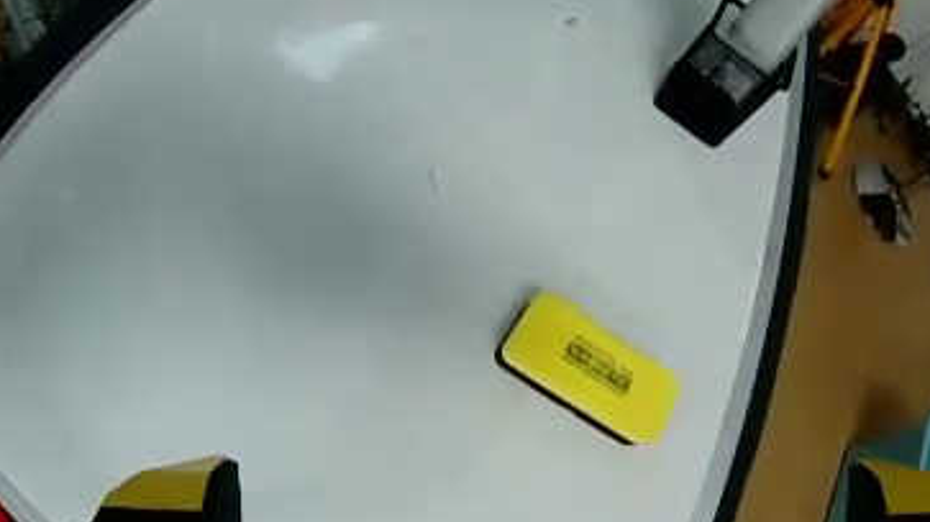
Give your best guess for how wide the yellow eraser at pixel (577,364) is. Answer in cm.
around 5.2 centimetres
